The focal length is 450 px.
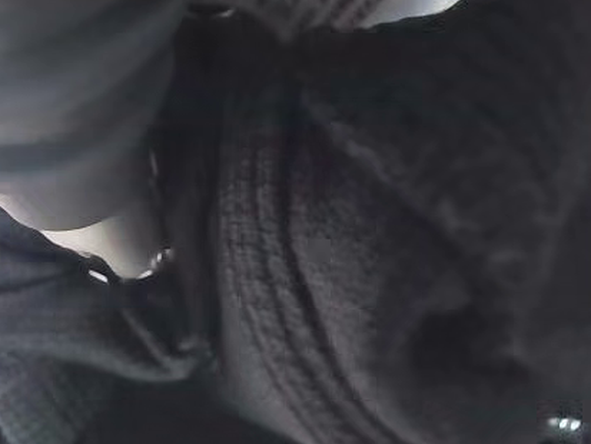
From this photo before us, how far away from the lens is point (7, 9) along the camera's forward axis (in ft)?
0.15

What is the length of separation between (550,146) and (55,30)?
0.07m

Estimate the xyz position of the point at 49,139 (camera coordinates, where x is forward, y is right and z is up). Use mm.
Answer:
(58, -34, 11)

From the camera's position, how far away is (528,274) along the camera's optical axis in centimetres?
7.1

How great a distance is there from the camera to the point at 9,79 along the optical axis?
5.1 centimetres

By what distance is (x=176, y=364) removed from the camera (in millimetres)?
85

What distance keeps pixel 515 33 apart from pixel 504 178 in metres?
0.02

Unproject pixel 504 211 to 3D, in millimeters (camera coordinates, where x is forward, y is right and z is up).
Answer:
(66, 27, 1)

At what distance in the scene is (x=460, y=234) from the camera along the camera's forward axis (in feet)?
0.21

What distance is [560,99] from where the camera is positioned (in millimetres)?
69

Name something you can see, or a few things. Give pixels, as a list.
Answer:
- black garment [382, 278]

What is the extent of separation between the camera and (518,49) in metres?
0.07

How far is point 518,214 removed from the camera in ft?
0.22
